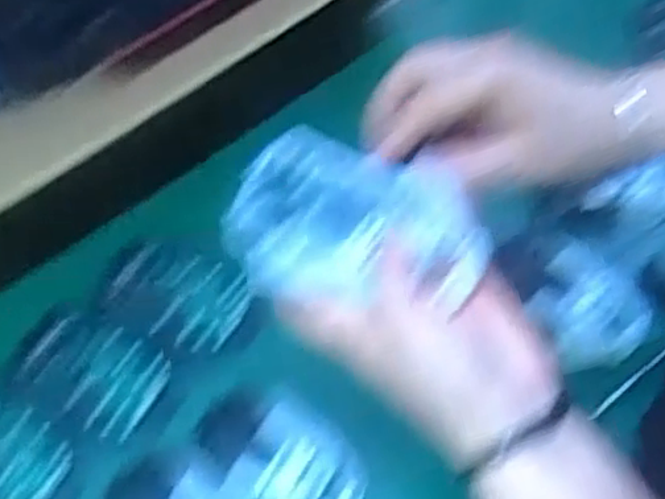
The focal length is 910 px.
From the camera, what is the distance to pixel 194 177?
72.8 centimetres

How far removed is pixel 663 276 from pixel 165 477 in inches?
13.79

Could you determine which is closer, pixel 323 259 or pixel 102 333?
pixel 323 259

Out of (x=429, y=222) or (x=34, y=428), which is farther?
(x=34, y=428)

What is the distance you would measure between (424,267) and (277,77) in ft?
1.01

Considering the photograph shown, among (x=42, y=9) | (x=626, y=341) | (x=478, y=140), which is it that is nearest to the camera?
(x=478, y=140)

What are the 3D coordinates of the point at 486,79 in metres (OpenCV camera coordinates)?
(0.072, -0.080, 0.422)

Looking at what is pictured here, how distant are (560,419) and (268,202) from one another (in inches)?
6.53

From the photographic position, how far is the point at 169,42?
2.134 feet

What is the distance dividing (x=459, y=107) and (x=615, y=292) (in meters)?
0.25

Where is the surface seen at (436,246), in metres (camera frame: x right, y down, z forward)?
(0.048, -0.002, 0.421)

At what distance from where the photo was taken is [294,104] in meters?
0.75

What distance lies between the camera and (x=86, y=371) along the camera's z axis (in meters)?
0.65

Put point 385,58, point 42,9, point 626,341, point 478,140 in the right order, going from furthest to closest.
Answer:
point 385,58 > point 42,9 > point 626,341 > point 478,140

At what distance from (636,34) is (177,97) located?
14.44 inches

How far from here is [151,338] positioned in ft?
2.12

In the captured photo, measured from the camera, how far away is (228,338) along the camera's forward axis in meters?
0.65

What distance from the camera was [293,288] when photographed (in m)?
0.43

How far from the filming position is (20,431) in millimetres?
635

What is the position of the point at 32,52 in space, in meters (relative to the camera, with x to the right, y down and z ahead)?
(-0.226, -0.150, 0.720)

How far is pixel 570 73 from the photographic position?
1.394 ft

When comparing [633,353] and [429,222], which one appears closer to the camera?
[429,222]

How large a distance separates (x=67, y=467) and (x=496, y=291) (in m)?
0.35
